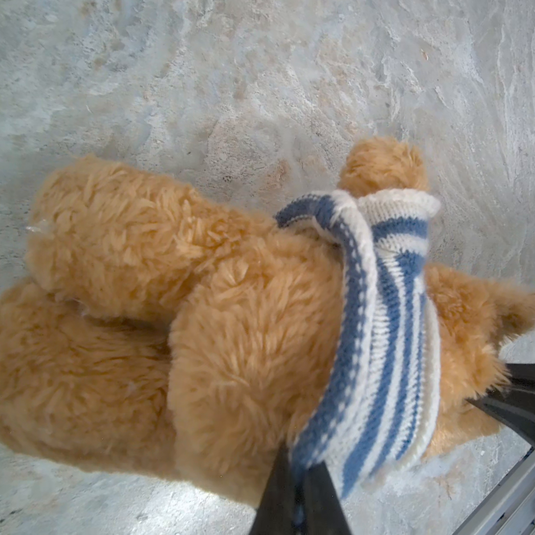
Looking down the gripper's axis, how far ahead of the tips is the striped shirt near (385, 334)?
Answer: 1.8 centimeters
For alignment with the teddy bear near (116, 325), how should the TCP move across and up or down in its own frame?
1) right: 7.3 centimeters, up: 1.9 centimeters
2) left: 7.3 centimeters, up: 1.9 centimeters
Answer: 2)
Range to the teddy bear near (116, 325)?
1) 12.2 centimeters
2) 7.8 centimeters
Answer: 1)
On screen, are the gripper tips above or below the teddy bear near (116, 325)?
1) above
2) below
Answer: 2)
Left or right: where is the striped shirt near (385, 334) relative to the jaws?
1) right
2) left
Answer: 1)
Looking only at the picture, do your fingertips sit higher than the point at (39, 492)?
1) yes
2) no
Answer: 1)
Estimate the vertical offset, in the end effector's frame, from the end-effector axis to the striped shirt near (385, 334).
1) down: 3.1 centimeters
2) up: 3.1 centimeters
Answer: 2)
